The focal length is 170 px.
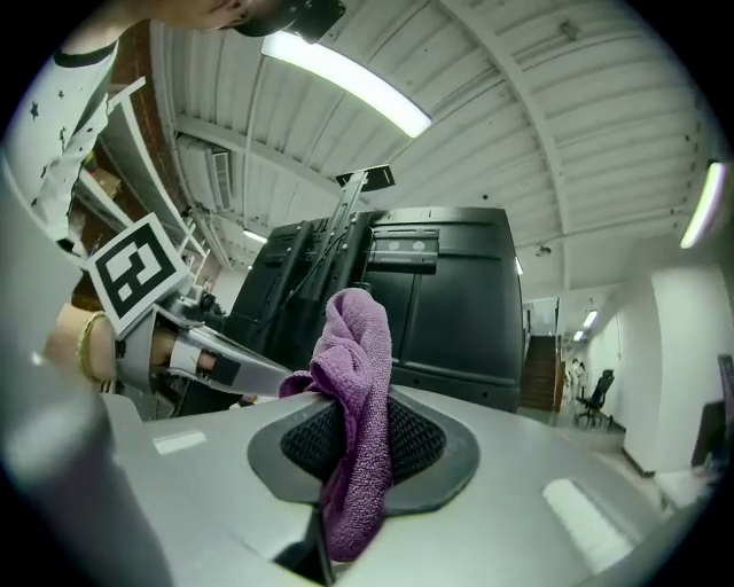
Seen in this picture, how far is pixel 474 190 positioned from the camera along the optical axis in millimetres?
1534

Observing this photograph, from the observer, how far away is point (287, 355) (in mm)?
495

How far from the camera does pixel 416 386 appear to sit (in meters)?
0.355

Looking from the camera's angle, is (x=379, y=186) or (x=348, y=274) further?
(x=379, y=186)

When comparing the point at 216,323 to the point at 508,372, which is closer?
the point at 508,372

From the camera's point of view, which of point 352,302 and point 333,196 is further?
point 333,196

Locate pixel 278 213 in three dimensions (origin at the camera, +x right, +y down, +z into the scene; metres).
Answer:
(-1.551, -1.450, 2.666)

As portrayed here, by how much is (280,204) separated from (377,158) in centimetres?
176.5

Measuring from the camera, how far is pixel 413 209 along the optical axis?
2.075 ft

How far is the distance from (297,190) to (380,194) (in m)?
1.159

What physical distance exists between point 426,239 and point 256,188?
2909mm

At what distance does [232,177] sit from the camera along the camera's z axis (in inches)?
73.92

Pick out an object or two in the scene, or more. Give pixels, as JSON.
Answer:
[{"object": "cloth", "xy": [358, 377]}]

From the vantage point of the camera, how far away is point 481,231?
479mm

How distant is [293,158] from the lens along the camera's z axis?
160.2cm

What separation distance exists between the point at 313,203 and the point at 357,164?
3.215 ft

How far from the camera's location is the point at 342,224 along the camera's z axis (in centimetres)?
54.5

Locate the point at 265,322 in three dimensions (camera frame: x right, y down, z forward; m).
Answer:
(-0.291, 0.074, 0.454)
